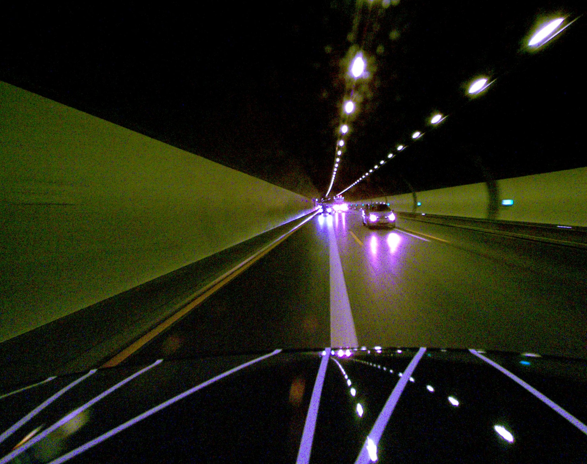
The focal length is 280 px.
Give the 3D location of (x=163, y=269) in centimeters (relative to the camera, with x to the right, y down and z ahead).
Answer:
(-280, 79, 675)

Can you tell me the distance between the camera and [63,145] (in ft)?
14.8

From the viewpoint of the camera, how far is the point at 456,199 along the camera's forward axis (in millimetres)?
26416

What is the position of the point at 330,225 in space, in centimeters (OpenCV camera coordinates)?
(310, -57, 2234)

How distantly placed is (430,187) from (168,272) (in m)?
32.8

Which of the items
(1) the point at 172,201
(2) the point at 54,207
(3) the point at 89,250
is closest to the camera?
(2) the point at 54,207

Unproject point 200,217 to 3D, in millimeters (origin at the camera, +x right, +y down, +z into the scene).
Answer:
(-2716, -457, 8898)

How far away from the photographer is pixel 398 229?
15.7 meters

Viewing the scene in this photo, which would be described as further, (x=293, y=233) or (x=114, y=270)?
(x=293, y=233)

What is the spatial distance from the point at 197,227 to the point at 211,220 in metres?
1.01

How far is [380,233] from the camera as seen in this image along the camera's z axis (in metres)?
14.3

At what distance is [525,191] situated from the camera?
645 inches

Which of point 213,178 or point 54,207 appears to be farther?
point 213,178

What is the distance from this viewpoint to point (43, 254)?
4.38 metres

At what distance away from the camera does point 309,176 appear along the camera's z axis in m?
34.1

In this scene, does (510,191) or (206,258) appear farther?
(510,191)

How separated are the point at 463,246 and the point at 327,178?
49451 millimetres

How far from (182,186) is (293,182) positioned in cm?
1968

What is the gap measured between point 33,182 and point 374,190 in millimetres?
70225

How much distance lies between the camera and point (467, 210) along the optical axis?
24182mm

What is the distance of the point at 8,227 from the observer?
3.96m

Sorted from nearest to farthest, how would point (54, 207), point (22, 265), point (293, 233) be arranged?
point (22, 265)
point (54, 207)
point (293, 233)

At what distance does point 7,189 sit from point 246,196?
9822 mm
